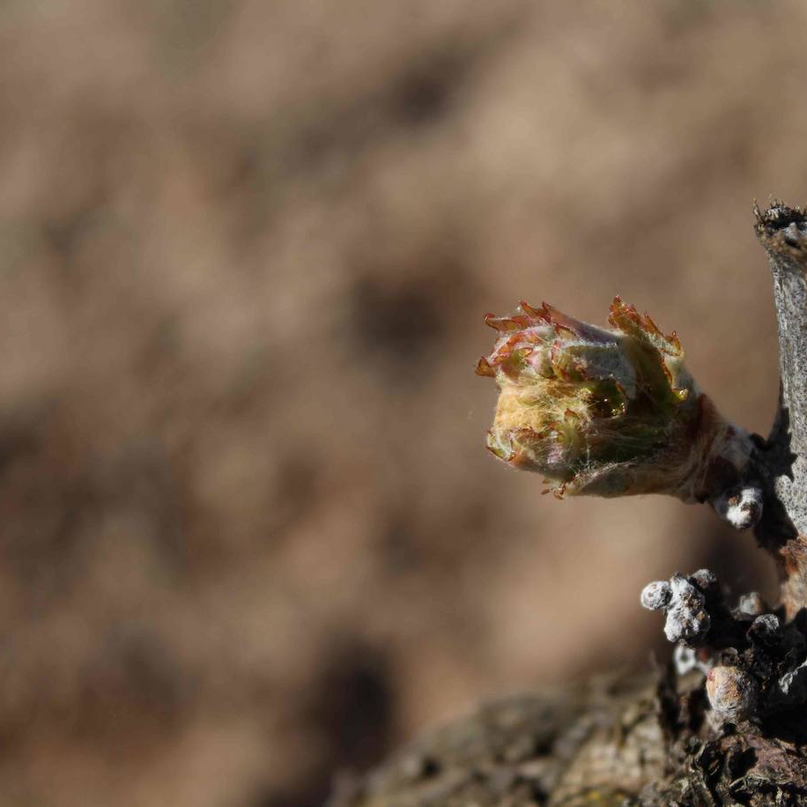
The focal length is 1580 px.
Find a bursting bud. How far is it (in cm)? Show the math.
Position in the image: (602, 407)
Edges: (481, 359), (742, 465)
Span in pixels = √((742 - 481)² + (465 - 359)²) = 282 px
Actual span ≈ 2.0 cm
Depth = focal length × actual span / span in pixels = 1580 × 2.0 / 282 = 11.2 cm
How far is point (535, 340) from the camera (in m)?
0.11
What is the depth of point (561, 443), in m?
0.11
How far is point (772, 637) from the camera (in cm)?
12.0
